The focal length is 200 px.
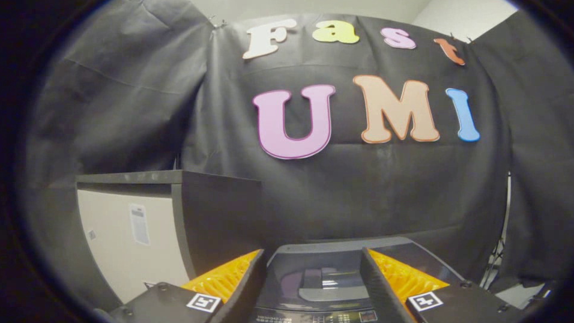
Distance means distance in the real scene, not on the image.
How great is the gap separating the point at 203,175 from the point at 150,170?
56.8 centimetres

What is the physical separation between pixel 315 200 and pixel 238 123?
1.489 ft

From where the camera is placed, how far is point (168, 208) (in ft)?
0.60

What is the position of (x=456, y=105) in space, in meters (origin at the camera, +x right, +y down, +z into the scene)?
(0.733, -0.316, 0.598)

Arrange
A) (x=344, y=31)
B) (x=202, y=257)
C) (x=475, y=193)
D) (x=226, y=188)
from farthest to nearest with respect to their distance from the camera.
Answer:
(x=344, y=31) → (x=475, y=193) → (x=226, y=188) → (x=202, y=257)

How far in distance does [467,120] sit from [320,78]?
2.266ft

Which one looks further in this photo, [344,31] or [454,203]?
[344,31]

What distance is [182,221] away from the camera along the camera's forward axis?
17.9 cm

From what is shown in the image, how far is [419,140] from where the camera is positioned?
1.993 ft

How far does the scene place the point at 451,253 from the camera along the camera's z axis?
1.659ft

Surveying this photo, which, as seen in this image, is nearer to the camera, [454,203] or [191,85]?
[454,203]

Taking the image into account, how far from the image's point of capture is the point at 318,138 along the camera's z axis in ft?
2.24

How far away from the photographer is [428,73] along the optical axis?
2.101ft

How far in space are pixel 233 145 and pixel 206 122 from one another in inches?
6.79

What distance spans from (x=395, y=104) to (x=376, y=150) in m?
0.23

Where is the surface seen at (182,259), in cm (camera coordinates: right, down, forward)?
(-12.5, 12.0, 17.3)

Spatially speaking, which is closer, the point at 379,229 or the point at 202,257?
the point at 202,257

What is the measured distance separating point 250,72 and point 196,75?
0.26m

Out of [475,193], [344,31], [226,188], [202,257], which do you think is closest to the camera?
[202,257]

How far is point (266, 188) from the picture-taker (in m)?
0.71

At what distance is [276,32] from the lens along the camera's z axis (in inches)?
32.43

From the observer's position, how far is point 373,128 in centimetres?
63.8

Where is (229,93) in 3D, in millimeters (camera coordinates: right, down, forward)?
(-261, -343, 797)
